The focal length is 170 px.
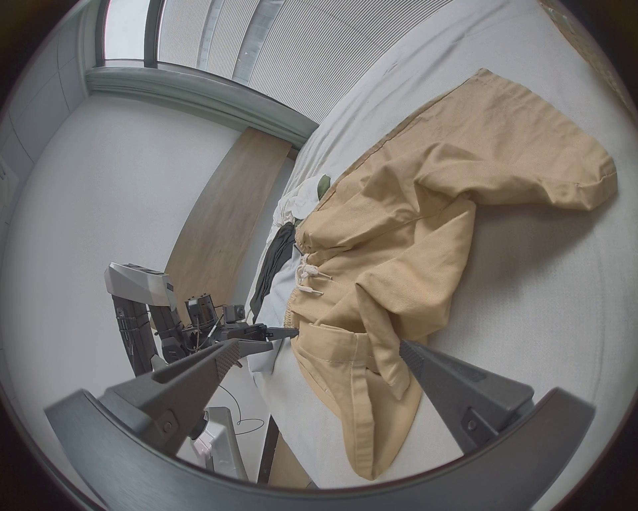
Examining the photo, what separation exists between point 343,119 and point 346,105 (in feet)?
0.667

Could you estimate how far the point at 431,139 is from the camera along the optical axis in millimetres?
169

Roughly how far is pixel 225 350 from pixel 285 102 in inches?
59.05

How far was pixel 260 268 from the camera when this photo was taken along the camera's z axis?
80.3 cm

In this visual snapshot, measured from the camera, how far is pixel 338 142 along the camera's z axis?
485 mm

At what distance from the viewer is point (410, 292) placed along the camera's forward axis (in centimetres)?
9.0

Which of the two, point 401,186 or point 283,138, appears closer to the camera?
point 401,186

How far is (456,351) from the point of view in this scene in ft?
0.316

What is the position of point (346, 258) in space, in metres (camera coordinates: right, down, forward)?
(0.037, 0.004, 0.226)

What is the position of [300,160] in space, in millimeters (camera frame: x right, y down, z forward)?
(-113, -608, 1006)

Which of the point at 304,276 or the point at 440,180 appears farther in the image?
the point at 304,276

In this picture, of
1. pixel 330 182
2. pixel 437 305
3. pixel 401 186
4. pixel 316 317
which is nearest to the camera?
pixel 437 305

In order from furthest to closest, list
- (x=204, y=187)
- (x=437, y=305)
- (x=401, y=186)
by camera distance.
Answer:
(x=204, y=187), (x=401, y=186), (x=437, y=305)

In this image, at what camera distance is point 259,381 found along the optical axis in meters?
0.403

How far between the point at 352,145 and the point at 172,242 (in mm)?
1009

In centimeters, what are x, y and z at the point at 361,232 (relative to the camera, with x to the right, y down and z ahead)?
(4.9, -2.7, 18.9)

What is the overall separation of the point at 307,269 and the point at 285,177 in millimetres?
1158

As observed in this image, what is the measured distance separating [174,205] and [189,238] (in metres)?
0.258

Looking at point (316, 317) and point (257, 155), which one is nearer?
point (316, 317)

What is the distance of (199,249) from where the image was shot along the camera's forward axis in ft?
2.700

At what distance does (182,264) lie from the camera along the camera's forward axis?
768mm

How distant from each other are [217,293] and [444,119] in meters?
1.035

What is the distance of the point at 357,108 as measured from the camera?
1.431 ft
